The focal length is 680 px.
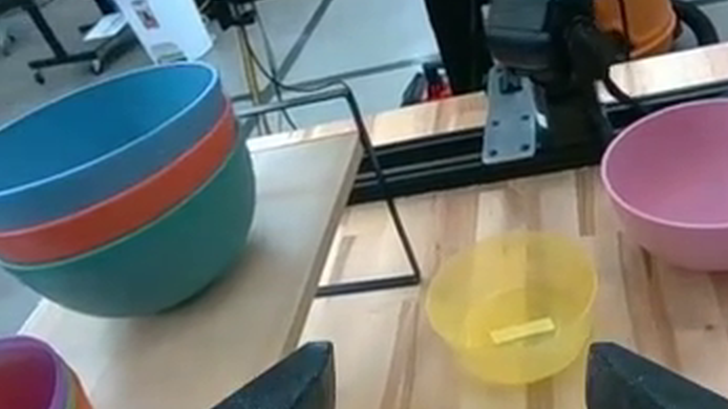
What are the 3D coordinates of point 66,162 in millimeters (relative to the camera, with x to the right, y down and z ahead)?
(-171, -23, 403)

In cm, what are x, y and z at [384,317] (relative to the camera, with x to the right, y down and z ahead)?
(1.8, 9.3, 54.9)

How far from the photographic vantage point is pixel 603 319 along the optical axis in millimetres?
470

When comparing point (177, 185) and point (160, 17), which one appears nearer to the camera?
point (177, 185)

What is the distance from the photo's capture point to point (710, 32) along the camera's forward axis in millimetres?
2412

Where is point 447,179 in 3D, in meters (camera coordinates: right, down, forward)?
(0.082, -0.024, 0.658)

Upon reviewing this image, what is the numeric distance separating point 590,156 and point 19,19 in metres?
6.022

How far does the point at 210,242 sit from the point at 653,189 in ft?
1.117

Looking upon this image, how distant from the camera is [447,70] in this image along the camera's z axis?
1060mm

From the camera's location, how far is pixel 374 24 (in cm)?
337.7

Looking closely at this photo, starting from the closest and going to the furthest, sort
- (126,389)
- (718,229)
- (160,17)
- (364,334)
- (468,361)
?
1. (126,389)
2. (718,229)
3. (468,361)
4. (364,334)
5. (160,17)

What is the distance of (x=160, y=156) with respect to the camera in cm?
32.5

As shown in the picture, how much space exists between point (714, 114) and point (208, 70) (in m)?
0.372

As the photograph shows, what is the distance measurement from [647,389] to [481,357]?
0.381 meters

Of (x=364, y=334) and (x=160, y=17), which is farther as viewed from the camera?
(x=160, y=17)

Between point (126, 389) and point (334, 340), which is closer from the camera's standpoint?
point (126, 389)

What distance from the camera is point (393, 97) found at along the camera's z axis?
2692 mm

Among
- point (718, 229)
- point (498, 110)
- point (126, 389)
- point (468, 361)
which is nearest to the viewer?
point (126, 389)

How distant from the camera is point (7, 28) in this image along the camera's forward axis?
5.657m

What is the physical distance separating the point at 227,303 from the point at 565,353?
0.222 m

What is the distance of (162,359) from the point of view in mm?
357

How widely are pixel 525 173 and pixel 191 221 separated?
0.375m

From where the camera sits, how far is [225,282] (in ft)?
1.298
